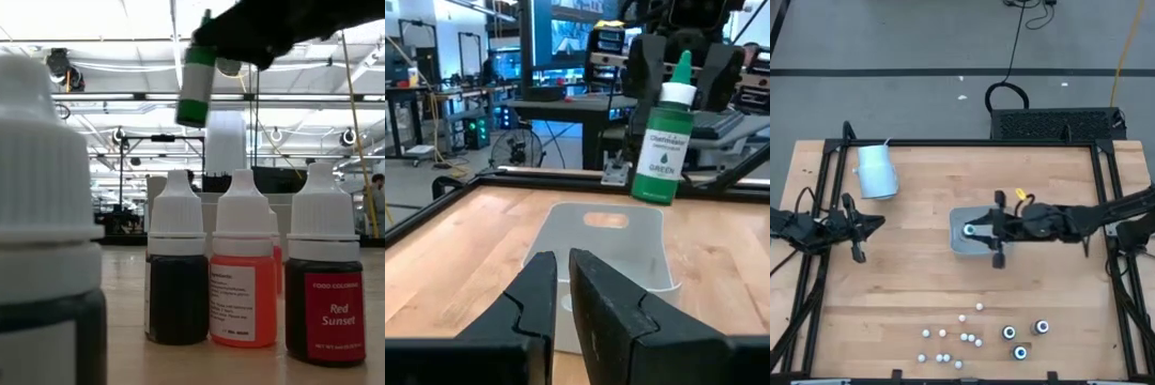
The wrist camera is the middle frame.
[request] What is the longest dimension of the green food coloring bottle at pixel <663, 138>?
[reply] Estimated 12.2 centimeters.
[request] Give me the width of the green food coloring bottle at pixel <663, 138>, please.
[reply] 3.4 centimeters wide.
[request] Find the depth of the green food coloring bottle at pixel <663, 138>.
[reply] About 27.5 centimeters from the camera.
